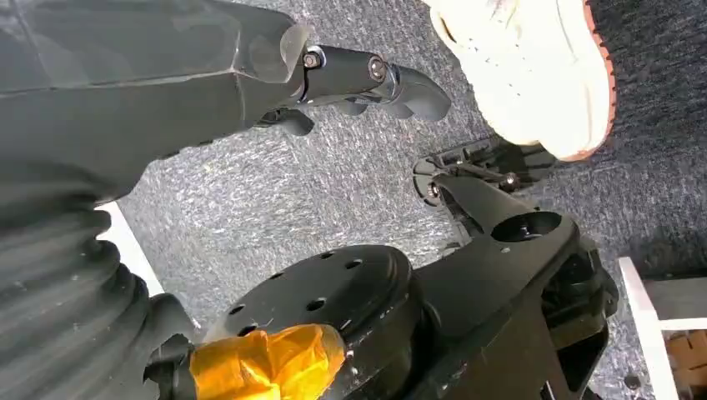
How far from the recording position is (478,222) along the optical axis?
0.278m

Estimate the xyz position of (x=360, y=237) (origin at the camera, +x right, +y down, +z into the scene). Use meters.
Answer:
(0.003, 0.064, 0.659)

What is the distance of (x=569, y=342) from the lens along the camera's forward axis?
0.178 m

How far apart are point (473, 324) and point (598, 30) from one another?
16.15 inches

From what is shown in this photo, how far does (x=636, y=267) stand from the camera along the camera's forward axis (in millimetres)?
459

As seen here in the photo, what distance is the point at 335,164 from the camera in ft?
2.092

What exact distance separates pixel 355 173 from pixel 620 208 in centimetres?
38.4

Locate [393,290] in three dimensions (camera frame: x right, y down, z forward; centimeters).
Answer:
(1.3, 3.4, 13.7)

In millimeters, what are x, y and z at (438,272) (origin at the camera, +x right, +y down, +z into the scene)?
(46, 41, 207)

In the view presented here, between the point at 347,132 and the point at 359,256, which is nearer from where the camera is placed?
the point at 359,256

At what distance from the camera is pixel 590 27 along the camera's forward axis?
1.041 feet

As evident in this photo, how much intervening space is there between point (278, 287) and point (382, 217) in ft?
1.515

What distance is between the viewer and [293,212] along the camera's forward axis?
0.727 m

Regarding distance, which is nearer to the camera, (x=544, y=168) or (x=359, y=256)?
(x=359, y=256)

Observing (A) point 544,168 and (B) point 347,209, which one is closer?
(A) point 544,168

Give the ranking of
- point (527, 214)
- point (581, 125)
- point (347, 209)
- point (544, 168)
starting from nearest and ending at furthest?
point (527, 214)
point (581, 125)
point (544, 168)
point (347, 209)

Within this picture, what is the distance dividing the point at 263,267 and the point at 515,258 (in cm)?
72.2

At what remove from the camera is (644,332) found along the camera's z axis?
1.280 feet

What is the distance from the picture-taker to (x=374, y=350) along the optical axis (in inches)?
4.86

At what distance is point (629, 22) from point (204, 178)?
0.805 meters

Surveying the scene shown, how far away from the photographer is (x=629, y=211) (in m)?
0.442

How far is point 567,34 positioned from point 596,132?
0.094m

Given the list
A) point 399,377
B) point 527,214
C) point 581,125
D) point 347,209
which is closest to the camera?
point 399,377
